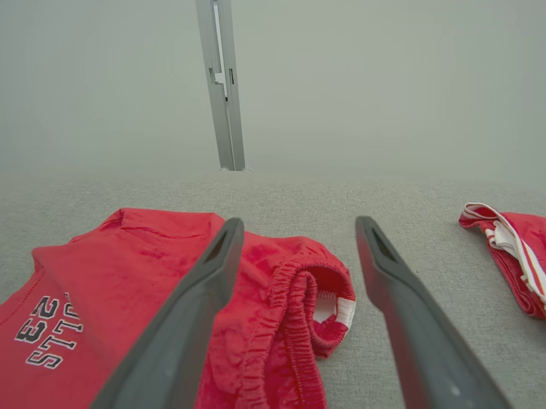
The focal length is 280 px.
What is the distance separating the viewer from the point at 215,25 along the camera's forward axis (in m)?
0.642

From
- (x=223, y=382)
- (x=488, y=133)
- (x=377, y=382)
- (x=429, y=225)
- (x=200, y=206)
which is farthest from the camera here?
(x=488, y=133)

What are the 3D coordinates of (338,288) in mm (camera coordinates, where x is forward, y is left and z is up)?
(202, -48, -62)

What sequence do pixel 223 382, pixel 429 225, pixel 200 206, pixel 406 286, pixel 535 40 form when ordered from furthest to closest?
pixel 535 40 > pixel 200 206 > pixel 429 225 > pixel 223 382 > pixel 406 286

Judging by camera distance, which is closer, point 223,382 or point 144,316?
point 223,382

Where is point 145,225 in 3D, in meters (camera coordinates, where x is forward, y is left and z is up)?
(0.266, 0.118, -0.019)

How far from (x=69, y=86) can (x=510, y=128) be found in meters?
1.163

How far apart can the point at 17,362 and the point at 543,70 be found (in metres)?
0.971

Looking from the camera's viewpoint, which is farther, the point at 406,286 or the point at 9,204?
the point at 9,204

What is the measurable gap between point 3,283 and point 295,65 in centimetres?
64.3

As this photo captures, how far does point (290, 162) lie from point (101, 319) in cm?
64.5

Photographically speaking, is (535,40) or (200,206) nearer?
(200,206)

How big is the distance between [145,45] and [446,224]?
2.489ft

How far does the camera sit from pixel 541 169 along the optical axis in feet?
2.250

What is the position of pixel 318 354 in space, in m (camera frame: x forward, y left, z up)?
(0.192, -0.032, -0.104)

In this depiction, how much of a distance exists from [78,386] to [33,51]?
0.919 meters

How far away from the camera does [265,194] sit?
0.395 metres

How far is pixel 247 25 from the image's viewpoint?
2.077 feet

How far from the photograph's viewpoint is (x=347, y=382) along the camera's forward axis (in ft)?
0.597

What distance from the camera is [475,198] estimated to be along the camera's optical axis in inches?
15.17

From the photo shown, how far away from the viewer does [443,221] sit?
33.0 cm

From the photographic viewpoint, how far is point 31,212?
1.239 feet

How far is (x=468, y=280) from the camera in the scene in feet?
0.812
